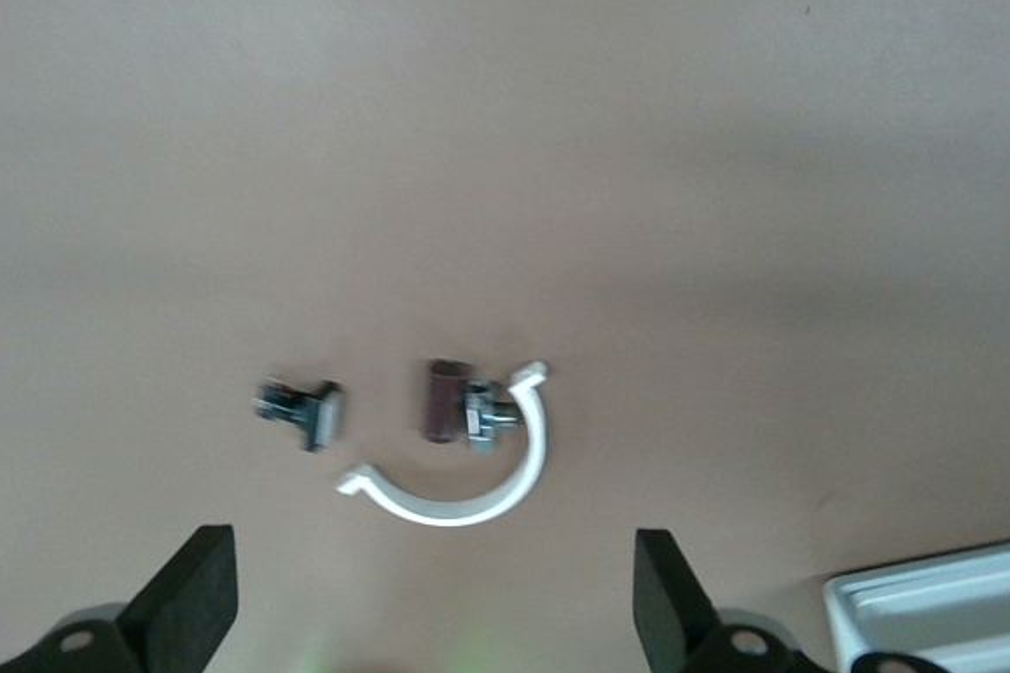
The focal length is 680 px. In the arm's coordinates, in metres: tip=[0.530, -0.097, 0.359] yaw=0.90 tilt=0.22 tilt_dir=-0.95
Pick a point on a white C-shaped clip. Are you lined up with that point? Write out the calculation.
White C-shaped clip: at (364, 478)
Where the gripper would land: (492, 250)
Offset right in the image ≈ -0.109 m
Offset up in the image ≈ -0.191 m
Image right, in the arm's axes = (cos(yaw), sin(yaw)) = (cos(0.90), sin(0.90)) = (0.622, 0.783)
Image up, in the arm's axes = (-sin(yaw), cos(yaw)) = (-0.783, 0.622)
Move = offset right × image right + offset up × image up = -0.109 × (0.622, 0.783) + (-0.191) × (-0.783, 0.622) = (0.082, -0.204) m
Target = tip + move = (0.530, -0.097) + (0.082, -0.204) = (0.612, -0.301) m
Length of the move = √(0.082² + (-0.204)²) = 0.220 m
Lined up (within 0.02 m)? 0.220 ≥ 0.02, so no
